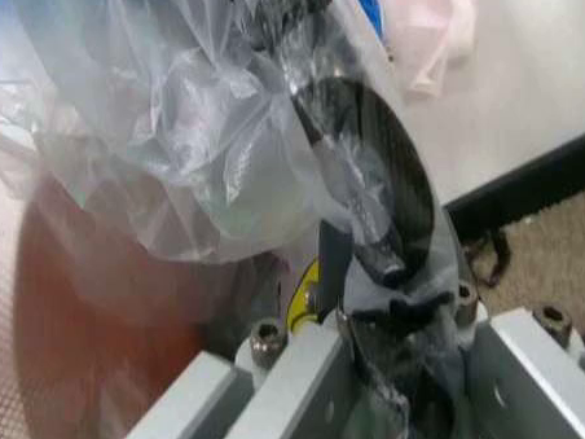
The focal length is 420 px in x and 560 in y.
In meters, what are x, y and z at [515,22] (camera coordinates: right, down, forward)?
(0.195, -0.129, 0.345)

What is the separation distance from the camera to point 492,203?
0.442 metres

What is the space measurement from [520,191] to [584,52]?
4.75 inches

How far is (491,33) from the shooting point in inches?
13.97

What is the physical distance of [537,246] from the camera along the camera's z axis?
41.6 cm

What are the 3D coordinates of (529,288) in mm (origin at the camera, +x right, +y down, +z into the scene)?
(237, 52, 402)

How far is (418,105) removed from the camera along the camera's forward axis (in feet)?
1.343

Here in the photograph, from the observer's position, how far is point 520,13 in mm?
339

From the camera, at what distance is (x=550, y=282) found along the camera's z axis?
390 millimetres

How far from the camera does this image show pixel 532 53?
13.93 inches

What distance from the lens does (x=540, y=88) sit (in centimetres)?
36.8

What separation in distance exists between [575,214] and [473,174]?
10.4 centimetres

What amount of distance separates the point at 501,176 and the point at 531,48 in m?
0.110

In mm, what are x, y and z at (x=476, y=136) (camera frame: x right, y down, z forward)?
(188, -63, 411)

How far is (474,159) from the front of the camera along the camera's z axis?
0.426 m
